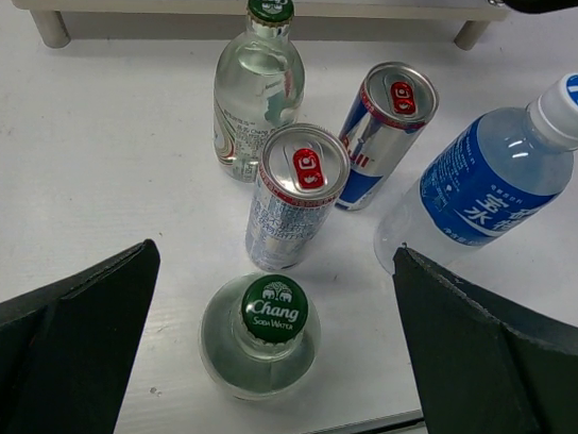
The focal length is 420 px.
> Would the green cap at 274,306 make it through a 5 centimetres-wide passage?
Yes.
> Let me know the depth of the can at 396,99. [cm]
I'd say 27.1 centimetres.
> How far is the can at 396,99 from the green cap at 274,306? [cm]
~17.1 centimetres
